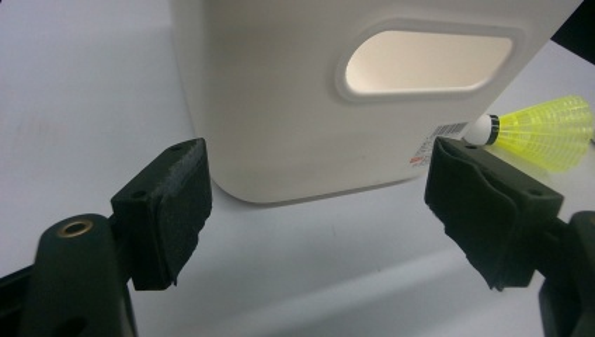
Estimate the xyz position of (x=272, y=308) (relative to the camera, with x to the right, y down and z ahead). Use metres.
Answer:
(-0.012, 0.065, 0.142)

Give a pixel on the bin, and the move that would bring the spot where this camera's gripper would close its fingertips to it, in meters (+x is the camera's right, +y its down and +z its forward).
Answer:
[316,90], offset (0.002, -0.024, 0.004)

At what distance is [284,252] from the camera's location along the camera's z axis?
0.534 feet

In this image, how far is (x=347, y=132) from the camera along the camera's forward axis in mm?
139

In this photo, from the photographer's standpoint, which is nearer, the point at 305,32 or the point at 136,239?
the point at 136,239

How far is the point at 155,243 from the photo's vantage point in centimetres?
7.0

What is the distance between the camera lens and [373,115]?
0.135 meters

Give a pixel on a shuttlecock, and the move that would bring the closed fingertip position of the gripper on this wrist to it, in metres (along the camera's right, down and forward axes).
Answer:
(540, 129), offset (0.191, -0.027, 0.135)

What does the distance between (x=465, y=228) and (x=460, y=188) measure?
11 millimetres

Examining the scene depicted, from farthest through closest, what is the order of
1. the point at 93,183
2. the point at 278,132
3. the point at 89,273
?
the point at 93,183, the point at 278,132, the point at 89,273

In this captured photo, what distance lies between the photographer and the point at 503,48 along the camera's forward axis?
0.453 feet

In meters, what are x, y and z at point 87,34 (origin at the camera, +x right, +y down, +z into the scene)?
(-0.178, -0.114, 0.257)

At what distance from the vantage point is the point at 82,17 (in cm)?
27.1

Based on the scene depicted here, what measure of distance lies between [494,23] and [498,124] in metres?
0.168

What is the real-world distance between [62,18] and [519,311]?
40.3 cm

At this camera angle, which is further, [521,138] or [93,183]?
[521,138]

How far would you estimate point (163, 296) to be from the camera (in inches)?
5.30

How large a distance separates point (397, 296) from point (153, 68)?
0.789 feet

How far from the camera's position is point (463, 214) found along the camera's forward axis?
0.086 meters
